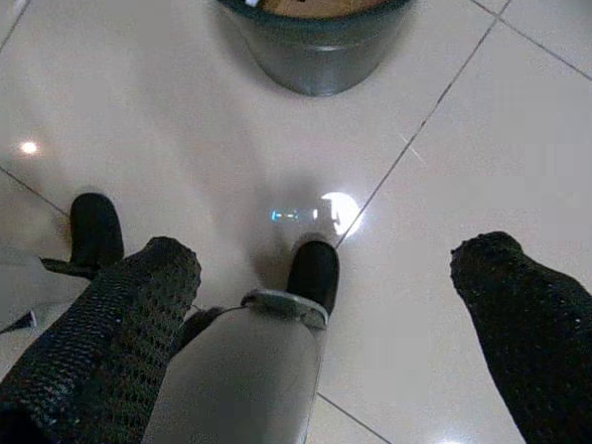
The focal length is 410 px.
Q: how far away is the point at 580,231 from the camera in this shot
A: Roughly 55.1 cm from the viewpoint.
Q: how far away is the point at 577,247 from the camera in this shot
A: Roughly 55.2 cm from the viewpoint.
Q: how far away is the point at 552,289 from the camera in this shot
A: Roughly 7.0 cm from the viewpoint.
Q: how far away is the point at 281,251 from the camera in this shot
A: Roughly 58.3 cm from the viewpoint.
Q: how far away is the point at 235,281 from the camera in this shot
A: Roughly 58.5 cm from the viewpoint.
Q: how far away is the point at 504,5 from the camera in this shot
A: Roughly 54.7 cm from the viewpoint.
